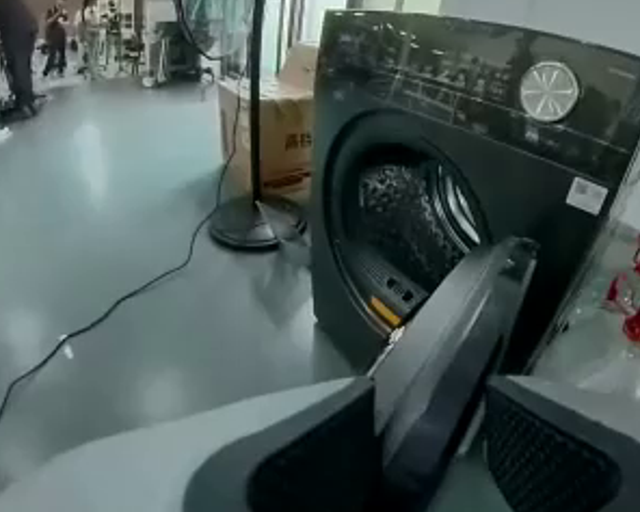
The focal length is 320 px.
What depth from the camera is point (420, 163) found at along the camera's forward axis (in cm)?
55.7

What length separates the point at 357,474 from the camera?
3.52 inches

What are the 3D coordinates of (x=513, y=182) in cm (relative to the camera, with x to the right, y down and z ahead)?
(22.0, -8.4, 32.4)

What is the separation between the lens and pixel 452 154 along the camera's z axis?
0.388 m

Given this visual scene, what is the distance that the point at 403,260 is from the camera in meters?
0.681

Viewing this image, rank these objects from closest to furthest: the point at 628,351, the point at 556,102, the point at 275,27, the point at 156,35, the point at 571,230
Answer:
the point at 556,102, the point at 571,230, the point at 628,351, the point at 275,27, the point at 156,35

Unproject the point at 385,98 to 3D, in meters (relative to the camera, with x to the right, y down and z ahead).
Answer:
(0.089, -0.237, 0.451)

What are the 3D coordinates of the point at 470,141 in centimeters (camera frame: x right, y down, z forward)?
(17.9, -14.2, 35.4)

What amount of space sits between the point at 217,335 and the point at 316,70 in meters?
0.772

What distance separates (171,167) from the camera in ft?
6.115

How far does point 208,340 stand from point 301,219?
2.109 ft

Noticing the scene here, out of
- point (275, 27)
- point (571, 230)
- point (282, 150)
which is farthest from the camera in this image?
point (275, 27)

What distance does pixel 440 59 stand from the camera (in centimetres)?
34.7

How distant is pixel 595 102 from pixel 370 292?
0.573 metres

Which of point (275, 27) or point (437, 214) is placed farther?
point (275, 27)

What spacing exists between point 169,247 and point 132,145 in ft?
4.084

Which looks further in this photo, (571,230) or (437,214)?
(437,214)

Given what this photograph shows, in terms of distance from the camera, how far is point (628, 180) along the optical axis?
228 millimetres

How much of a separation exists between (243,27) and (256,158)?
2.518 meters

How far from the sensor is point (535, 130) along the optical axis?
0.279 metres

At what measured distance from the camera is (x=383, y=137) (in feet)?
1.651

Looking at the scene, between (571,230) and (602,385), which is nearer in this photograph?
(571,230)

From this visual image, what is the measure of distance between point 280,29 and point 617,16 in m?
2.524
